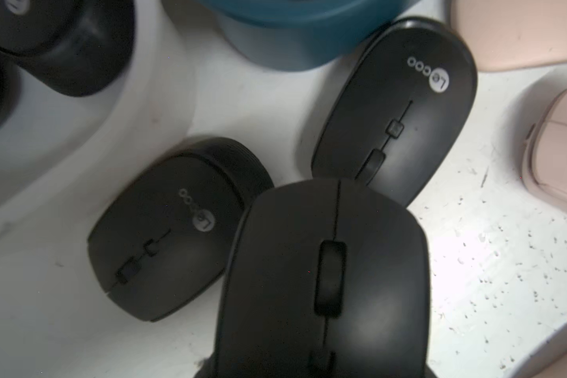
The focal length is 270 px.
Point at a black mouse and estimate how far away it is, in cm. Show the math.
Pixel: (404, 103)
Edge pixels: (346, 84), (455, 139)
Apparent size = √((455 - 346)² + (139 - 84)²) = 122 px
Actual size ≈ 5.6 cm
Distance = focal length × actual size / apparent size = 270 × 5.6 / 122 = 12.4 cm
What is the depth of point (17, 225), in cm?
8.2
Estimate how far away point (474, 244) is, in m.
0.15
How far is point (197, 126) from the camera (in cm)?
14.3
